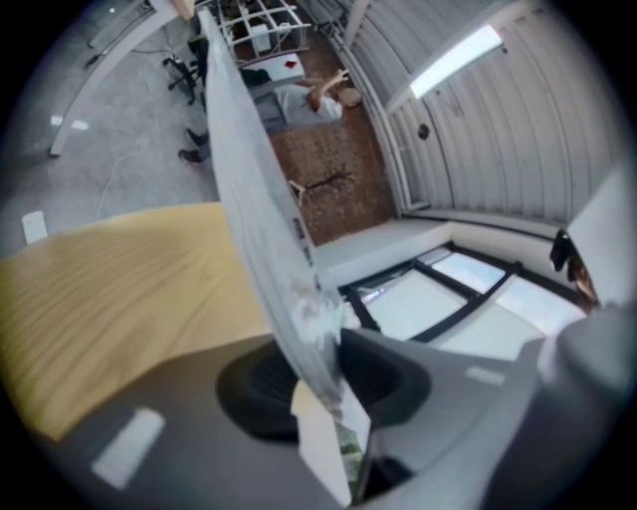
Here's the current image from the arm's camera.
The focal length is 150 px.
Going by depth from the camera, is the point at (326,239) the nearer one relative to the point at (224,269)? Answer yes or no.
No.
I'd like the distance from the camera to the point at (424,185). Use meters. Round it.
2.1
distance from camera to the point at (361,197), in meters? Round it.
2.5
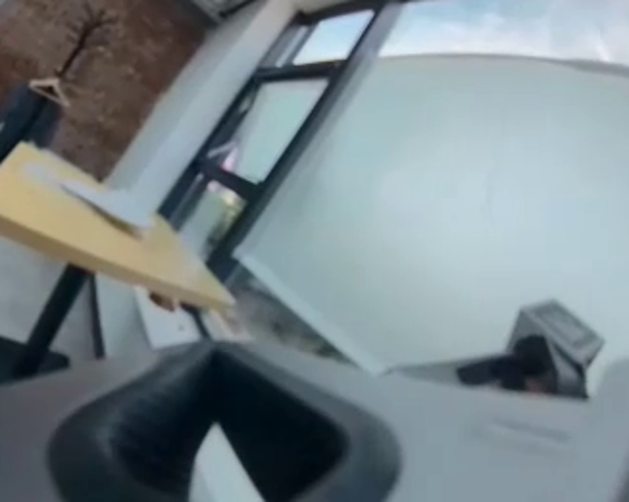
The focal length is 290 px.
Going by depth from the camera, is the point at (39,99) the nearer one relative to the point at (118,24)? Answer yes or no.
Yes.
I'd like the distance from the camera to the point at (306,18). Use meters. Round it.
1.9
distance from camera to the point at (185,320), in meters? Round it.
1.2
